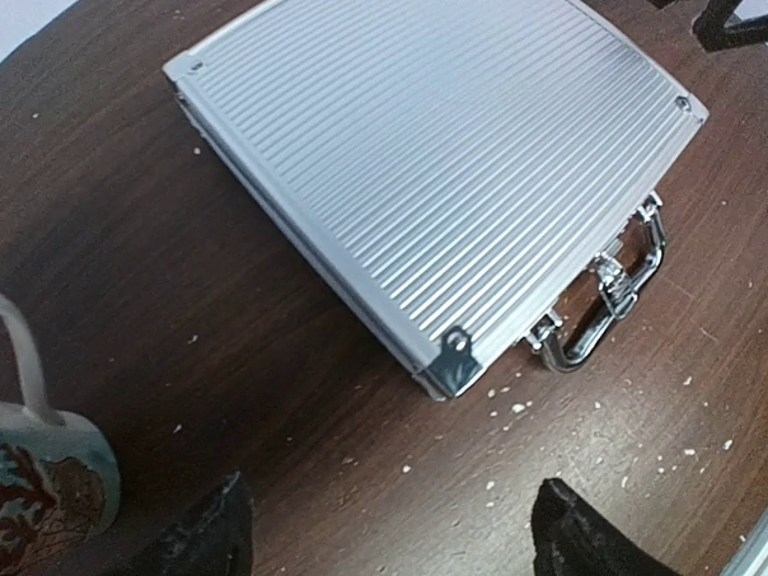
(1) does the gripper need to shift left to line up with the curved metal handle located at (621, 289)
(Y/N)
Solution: N
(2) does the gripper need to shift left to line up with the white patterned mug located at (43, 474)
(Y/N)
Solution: Y
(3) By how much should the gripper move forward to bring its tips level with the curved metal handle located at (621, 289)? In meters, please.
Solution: 0.111 meters.
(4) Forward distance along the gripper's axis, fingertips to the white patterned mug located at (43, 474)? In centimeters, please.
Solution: Approximately 1.7 centimeters.
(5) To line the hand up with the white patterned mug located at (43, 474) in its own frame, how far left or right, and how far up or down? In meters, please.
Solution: 0.142 meters left, 0.036 meters down.
